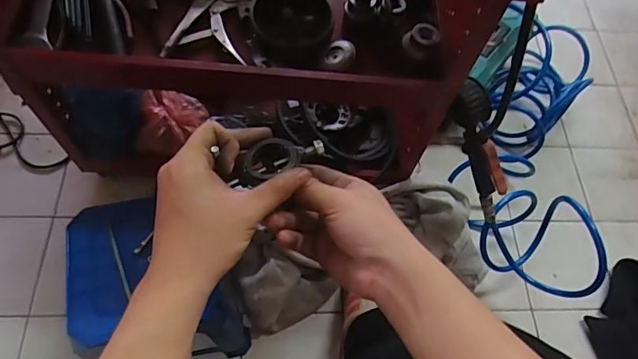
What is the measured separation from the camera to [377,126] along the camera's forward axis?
1.025 metres

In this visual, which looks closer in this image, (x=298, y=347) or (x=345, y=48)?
(x=345, y=48)

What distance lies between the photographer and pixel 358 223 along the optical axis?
1.172 feet

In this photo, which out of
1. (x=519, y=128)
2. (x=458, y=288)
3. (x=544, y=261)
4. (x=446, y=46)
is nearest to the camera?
(x=458, y=288)

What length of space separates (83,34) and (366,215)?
59.0 cm

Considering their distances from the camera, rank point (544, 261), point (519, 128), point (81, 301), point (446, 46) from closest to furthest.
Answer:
point (81, 301), point (446, 46), point (544, 261), point (519, 128)

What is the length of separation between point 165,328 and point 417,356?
0.604 ft

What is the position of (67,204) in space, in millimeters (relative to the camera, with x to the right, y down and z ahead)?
(-542, 53, 991)

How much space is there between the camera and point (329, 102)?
101.8 centimetres

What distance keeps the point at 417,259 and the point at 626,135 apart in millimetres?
1222

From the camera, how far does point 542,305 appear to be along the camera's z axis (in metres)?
0.977

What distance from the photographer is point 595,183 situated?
3.735ft

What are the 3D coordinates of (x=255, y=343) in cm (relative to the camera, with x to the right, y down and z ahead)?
(-12.5, 32.3, 90.2)

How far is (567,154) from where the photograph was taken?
114.2 centimetres

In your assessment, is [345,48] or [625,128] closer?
[345,48]

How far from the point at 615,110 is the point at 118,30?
1.287 meters

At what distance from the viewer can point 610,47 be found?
135.8cm

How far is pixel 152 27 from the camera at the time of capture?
759mm

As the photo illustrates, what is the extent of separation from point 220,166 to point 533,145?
931 millimetres

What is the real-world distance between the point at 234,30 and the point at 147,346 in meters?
0.577

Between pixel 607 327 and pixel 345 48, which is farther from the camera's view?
pixel 607 327

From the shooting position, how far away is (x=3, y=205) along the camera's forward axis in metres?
0.978

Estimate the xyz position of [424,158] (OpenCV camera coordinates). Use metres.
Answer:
(0.251, -0.050, 1.099)
